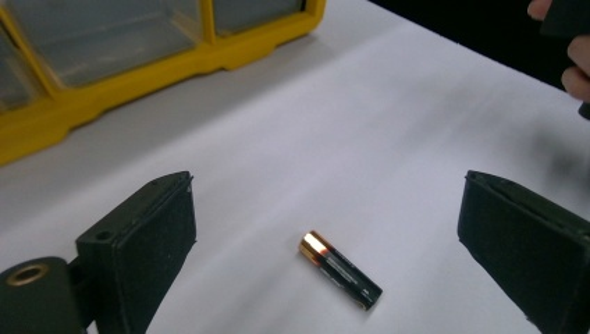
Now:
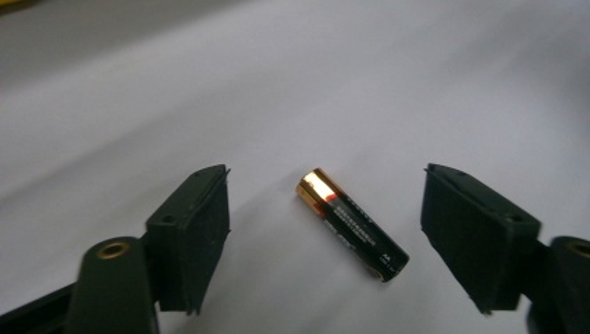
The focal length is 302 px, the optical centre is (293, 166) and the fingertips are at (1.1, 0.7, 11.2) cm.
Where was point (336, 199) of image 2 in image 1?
[328, 252]
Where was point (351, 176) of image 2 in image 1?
[340, 234]
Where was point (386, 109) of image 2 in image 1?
[362, 178]
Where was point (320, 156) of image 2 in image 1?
[315, 220]
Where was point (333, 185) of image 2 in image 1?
[325, 242]
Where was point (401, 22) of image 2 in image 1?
[368, 108]
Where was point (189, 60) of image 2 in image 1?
[210, 153]
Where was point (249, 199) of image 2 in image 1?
[262, 257]
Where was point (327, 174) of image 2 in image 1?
[320, 234]
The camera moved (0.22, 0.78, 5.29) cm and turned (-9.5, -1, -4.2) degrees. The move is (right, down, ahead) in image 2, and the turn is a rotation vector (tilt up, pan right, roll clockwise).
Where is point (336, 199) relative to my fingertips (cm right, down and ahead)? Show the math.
Same point in image 1: (328, 252)
Lens distortion: small
With the camera's turn undone = (328, 252) rotated by (9.5, 1, 4.2) degrees = (328, 202)
Parallax in x = 328 - 336 = -8 px, too small to triangulate
Depth ≈ 12.1 cm
Right of the camera = (x - centre x) · depth / focal length = (336 - 293) · 12.1 / 302 = 1.7 cm
Down from the camera = (y - centre y) · depth / focal length = (199 - 166) · 12.1 / 302 = 1.3 cm
From the fingertips = (right, down, depth) - fingertips = (1.7, 1.3, 12.1) - (1.1, 0.7, 11.2) = (0.6, 0.6, 0.9) cm
Would closing now pinch that exact spot? maybe
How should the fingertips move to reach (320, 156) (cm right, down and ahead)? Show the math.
Same point in image 1: (315, 220)
Lens distortion: small
With the camera's turn undone = (315, 220) rotated by (9.5, 1, 4.2) degrees = (318, 171)
Parallax in y = 171 - 156 = 15 px
Pixels from centre = 171 - 166 = 5 px
Depth = (focal length · move down - pixels from centre · move ahead) / parallax = (302 · 0.78 - 5 · 5.29) / 15 = (235.56 - 26.45) / 15 = 209.11 / 15 = 13.9 cm
Right of the camera = (x - centre x) · depth / focal length = (320 - 293) · 13.9 / 302 = 1.2 cm
Down from the camera = (y - centre y) · depth / focal length = (156 - 166) · 13.9 / 302 = -0.5 cm
From the fingertips = (right, down, depth) - fingertips = (1.2, -0.5, 13.9) - (1.1, 0.7, 11.2) = (0.1, -1.2, 2.7) cm
Would closing now pinch that exact spot? no
